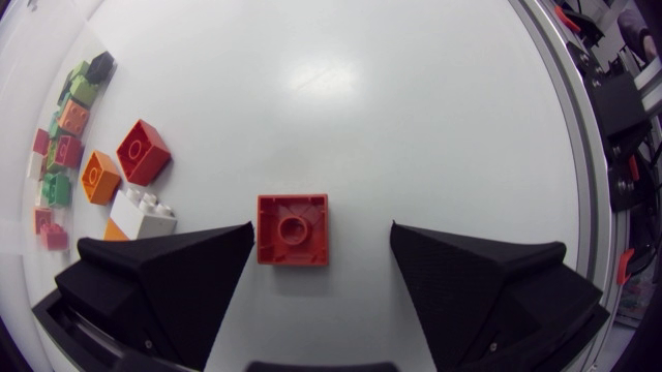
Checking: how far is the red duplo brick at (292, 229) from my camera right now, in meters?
0.106 meters

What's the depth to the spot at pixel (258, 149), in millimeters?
133 millimeters

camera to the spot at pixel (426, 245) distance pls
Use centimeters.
7.4 centimeters

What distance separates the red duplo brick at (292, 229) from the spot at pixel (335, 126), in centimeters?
6.3 centimeters

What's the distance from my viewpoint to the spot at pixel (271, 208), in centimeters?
10.8 centimeters

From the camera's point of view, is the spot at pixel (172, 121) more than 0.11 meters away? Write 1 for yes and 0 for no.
1

